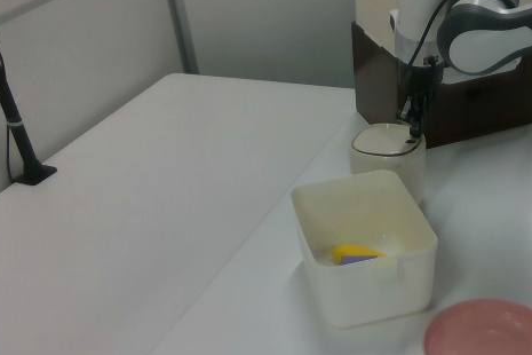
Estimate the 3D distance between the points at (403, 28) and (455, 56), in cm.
14.0
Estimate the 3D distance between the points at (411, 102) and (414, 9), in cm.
17.7
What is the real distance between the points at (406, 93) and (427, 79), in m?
0.046
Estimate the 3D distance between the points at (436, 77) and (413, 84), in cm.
3.8
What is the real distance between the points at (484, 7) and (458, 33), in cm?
5.1
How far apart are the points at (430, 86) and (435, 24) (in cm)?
12.0
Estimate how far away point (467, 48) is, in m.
0.941
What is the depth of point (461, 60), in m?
0.957
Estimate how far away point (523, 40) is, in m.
0.928
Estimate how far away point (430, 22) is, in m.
1.030
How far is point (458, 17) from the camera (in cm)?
94.0
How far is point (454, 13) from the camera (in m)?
0.952
